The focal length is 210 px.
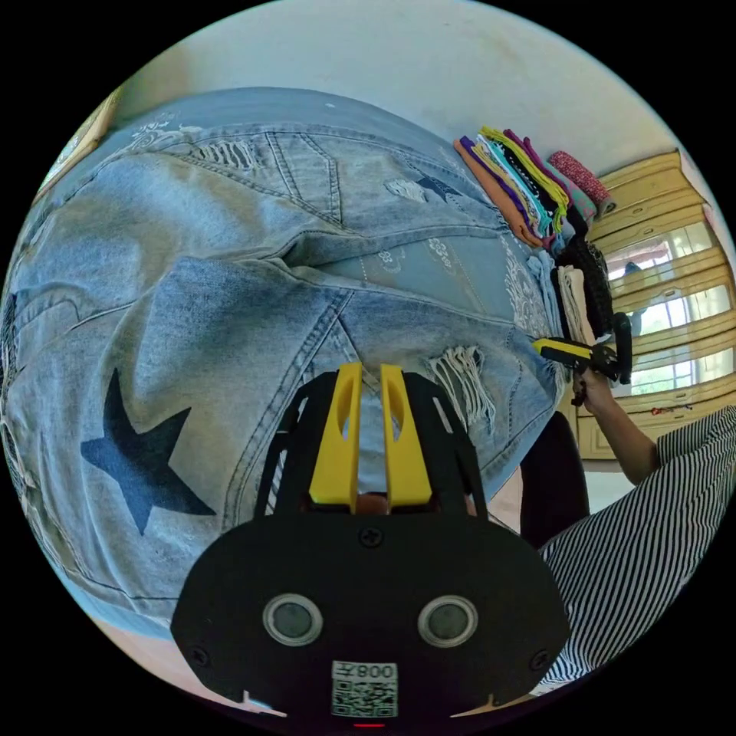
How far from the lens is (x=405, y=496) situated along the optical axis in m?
0.062

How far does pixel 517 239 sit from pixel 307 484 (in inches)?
29.46

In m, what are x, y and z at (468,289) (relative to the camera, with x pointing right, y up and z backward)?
(0.145, 0.127, -0.287)

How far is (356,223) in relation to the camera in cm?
21.2

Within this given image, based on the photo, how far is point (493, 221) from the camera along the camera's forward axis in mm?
367

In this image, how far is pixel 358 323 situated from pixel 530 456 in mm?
529

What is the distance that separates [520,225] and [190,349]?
76.2 cm

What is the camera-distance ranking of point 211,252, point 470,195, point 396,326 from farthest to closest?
point 470,195
point 396,326
point 211,252

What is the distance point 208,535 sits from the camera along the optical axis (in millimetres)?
96

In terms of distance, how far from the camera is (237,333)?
13.6 centimetres

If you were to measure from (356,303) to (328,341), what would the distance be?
47mm

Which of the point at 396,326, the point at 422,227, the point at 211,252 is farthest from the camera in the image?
the point at 422,227

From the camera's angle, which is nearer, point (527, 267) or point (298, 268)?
point (298, 268)

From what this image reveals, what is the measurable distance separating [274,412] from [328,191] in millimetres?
258

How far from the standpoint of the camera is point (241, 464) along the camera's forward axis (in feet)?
0.421

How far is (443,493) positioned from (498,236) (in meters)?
0.567

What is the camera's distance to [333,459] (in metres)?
0.072

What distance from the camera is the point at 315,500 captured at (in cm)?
6.2

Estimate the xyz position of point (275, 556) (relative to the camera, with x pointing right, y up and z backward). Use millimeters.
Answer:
(-25, -47, -40)

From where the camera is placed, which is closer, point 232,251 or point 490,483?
point 232,251

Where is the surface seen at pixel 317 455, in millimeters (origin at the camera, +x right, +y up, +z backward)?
(-19, -29, -73)

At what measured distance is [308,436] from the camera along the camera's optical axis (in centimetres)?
8.0

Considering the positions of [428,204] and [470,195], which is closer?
[428,204]
